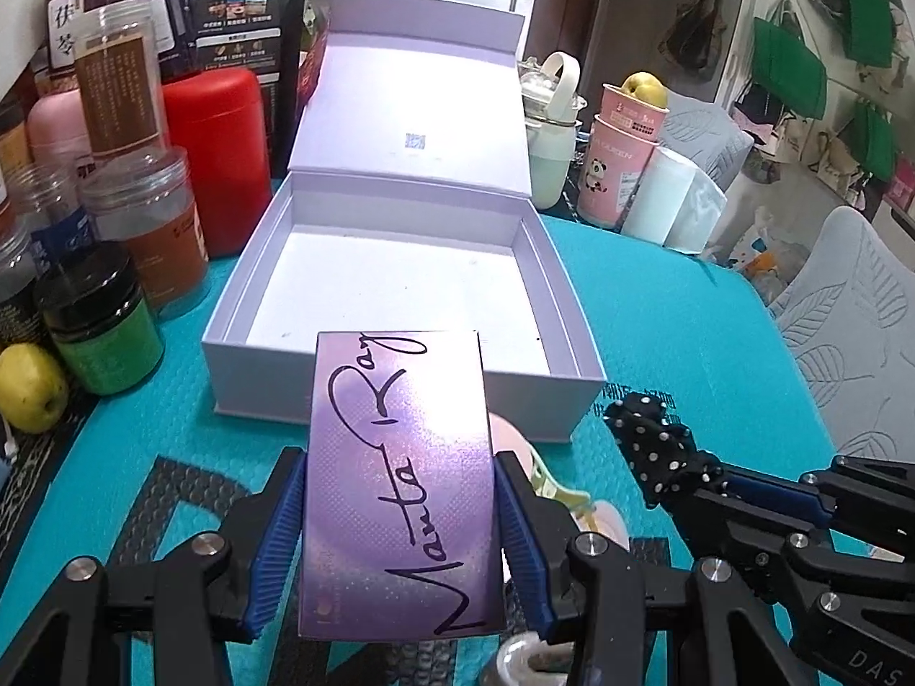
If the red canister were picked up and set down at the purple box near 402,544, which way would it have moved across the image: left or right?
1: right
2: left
1: right
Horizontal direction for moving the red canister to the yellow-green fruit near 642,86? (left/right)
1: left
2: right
2: right
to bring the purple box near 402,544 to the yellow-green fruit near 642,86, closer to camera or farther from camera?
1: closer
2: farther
2: farther
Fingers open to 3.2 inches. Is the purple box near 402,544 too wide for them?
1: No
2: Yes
1: No
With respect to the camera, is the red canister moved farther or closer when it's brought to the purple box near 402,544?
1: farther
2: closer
2: closer
